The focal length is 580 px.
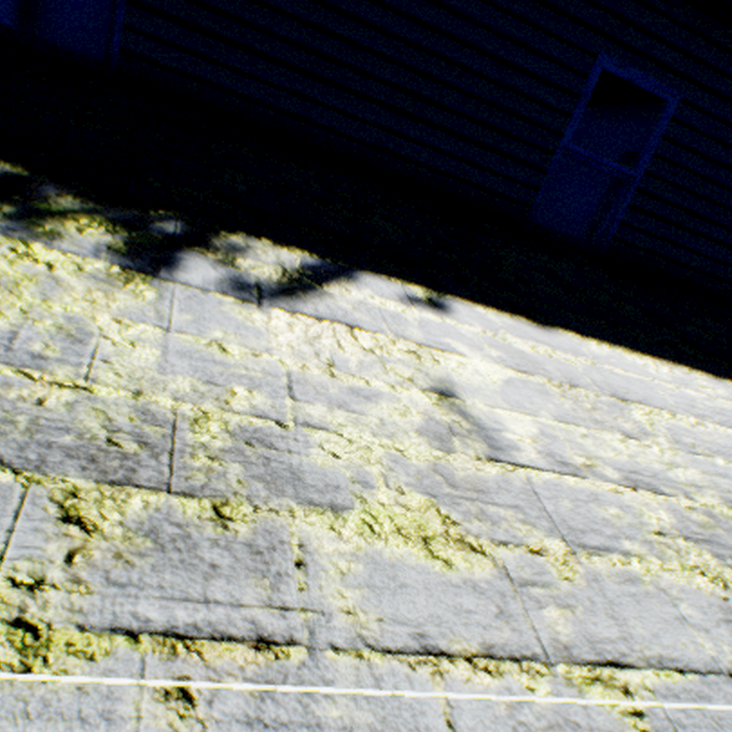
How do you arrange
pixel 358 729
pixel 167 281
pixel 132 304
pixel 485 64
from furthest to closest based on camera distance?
1. pixel 485 64
2. pixel 167 281
3. pixel 132 304
4. pixel 358 729

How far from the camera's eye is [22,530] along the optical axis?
1.04m

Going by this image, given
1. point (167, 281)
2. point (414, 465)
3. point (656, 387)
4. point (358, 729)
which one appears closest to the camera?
point (358, 729)

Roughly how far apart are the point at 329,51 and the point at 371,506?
479cm

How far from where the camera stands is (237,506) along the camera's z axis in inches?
51.8

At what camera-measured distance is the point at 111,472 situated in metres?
1.25

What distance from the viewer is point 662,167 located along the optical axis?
6.49 m

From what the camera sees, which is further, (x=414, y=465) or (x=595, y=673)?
(x=414, y=465)

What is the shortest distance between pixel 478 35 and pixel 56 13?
11.2m

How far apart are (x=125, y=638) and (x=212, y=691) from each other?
179mm

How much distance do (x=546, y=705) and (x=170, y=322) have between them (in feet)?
5.08

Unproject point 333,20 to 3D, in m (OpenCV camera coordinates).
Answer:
(-0.30, -2.77, 5.20)

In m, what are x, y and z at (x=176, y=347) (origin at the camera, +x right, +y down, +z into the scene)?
(-0.60, -0.05, 1.81)

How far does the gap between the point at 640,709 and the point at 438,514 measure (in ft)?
2.13

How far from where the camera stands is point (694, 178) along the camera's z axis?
6.64 metres

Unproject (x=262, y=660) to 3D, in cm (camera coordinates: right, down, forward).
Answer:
(-19, 55, 100)

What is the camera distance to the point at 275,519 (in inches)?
52.3

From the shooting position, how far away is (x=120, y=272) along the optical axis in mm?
2096

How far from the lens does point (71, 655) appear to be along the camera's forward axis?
0.87 m

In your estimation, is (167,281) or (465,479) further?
(167,281)

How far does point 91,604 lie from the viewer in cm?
96

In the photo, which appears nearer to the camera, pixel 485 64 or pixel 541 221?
pixel 485 64

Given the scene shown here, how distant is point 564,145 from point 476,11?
146 centimetres
